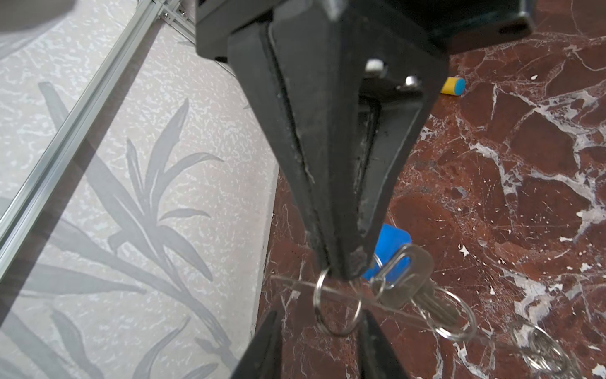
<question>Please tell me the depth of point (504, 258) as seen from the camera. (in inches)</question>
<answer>12.4 in</answer>
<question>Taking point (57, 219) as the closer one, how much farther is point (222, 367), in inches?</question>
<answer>4.6 in</answer>
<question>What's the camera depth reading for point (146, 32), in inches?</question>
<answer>22.8 in</answer>
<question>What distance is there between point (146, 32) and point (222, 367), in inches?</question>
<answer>25.0 in</answer>
